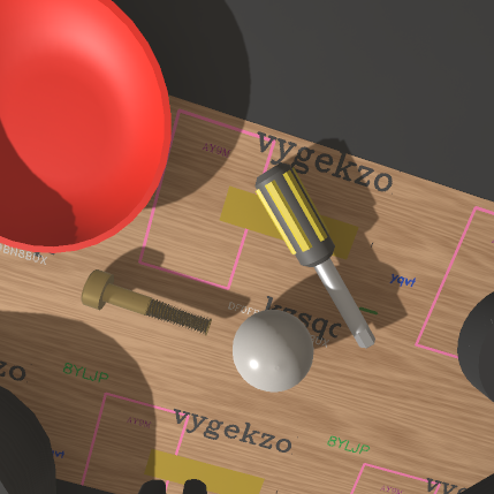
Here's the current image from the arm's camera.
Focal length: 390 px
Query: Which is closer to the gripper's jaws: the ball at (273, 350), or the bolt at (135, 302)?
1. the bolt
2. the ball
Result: 2
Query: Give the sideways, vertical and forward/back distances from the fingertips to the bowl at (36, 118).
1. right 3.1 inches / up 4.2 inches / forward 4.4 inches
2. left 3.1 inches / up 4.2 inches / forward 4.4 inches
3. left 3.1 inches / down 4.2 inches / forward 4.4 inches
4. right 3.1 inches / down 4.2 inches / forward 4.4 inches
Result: 2
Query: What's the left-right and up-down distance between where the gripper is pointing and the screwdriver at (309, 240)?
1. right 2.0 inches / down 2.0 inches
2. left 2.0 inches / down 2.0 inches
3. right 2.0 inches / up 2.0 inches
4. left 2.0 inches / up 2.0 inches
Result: 3
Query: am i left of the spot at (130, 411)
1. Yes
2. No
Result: 2
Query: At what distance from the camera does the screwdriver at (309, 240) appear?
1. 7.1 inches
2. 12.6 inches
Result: 1
